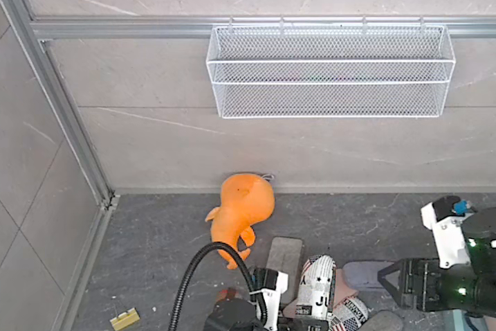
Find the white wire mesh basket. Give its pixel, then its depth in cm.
(254, 76), 90.1 cm
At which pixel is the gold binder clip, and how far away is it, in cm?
(122, 320), 98.8 cm
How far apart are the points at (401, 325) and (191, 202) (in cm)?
58.3
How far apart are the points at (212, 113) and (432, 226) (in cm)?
51.0
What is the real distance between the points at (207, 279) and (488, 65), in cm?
72.6
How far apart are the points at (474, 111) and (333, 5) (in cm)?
38.5
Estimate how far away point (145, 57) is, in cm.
99.9
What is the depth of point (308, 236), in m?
1.149
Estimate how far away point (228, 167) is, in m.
1.214
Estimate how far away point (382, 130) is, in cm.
113.2
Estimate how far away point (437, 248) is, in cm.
64.1
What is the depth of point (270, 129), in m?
1.136
